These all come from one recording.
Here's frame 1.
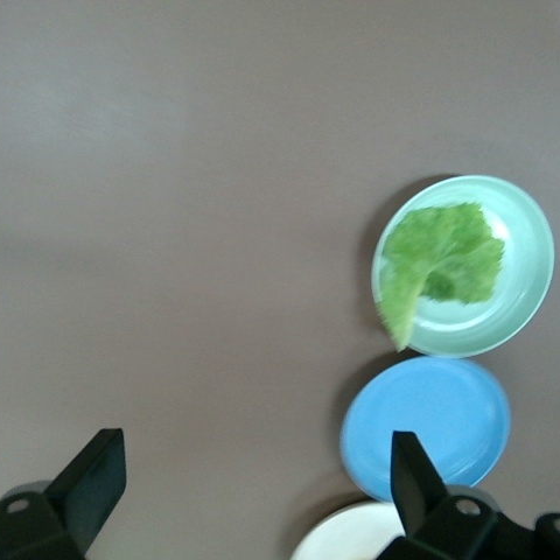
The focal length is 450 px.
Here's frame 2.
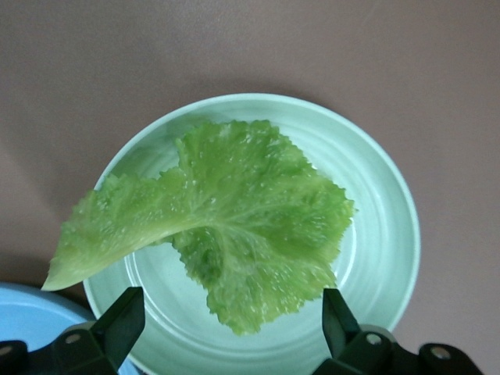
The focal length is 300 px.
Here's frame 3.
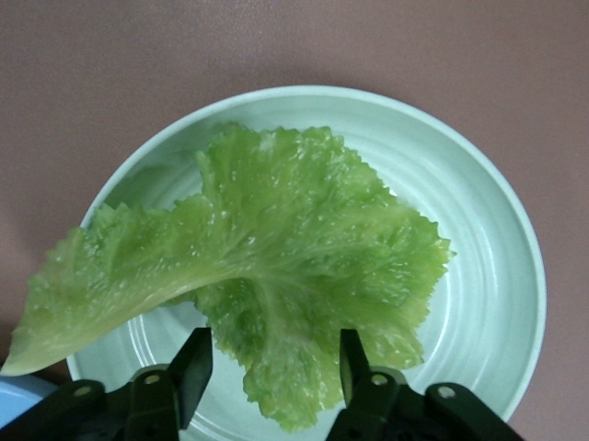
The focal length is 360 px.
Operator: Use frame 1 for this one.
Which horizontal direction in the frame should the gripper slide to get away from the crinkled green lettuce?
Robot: Left
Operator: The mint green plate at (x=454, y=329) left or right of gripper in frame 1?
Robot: Right
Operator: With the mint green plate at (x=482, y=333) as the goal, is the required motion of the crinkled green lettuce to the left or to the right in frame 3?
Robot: Right
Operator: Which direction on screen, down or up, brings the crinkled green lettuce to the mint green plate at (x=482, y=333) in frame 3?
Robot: Down
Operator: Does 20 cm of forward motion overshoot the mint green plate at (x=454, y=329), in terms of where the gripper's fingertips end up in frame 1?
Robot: No
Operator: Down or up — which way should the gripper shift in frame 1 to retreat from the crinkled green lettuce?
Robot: Down
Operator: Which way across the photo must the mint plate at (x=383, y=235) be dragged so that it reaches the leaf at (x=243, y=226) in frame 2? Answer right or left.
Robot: Left
